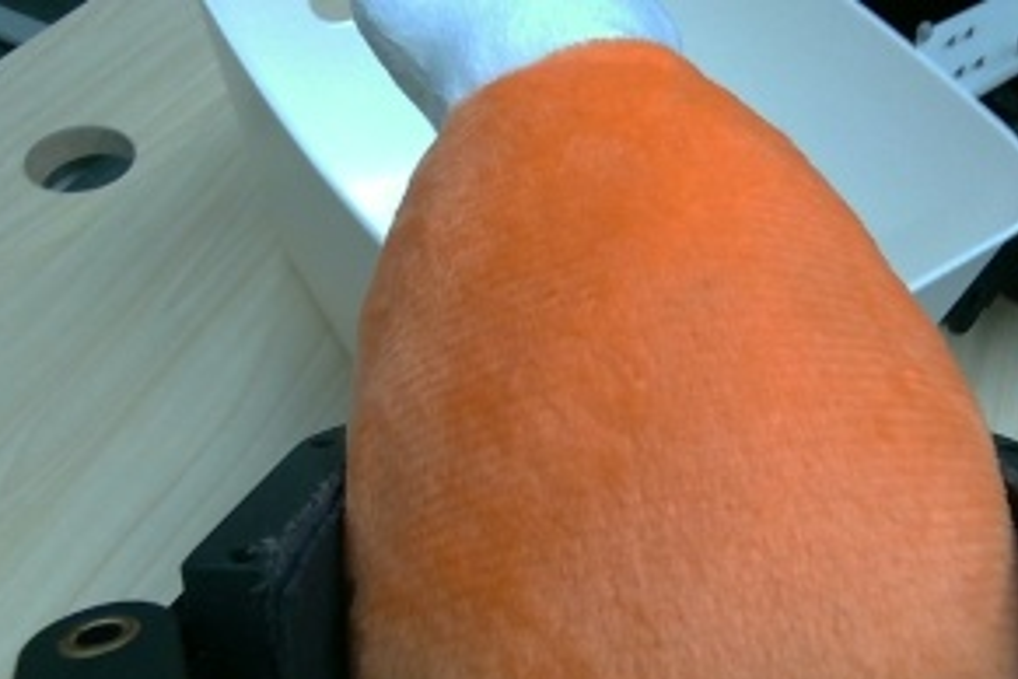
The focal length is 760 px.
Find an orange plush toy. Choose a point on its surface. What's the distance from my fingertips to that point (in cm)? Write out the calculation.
Where the fingertips would meet: pixel (652, 470), depth ≈ 11.4 cm
Orange plush toy: pixel (694, 645), depth ≈ 5.9 cm
Forward = object depth - fingertip depth = 5.9 - 11.4 = -5.5 cm
Right of the fingertips ≈ -0.1 cm
Down from the fingertips ≈ 1.0 cm
Distance = √(forward² + right² + down²) = √((-5.5)² + (-0.1)² + 1.0²) = 5.6 cm
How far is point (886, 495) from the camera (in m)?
0.07
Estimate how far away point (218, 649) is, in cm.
6.6
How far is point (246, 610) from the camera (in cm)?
6.5
